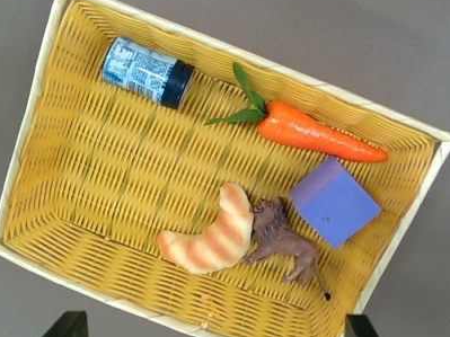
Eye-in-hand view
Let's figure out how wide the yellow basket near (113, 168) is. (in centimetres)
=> About 38.2 centimetres
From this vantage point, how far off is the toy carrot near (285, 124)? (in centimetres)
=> About 43.7 centimetres
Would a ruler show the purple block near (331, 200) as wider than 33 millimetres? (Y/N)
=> Y
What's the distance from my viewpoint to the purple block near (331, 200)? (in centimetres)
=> About 43.1 centimetres
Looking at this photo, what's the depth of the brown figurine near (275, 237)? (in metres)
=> About 0.472 metres
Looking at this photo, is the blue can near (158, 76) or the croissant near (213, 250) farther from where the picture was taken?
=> The croissant
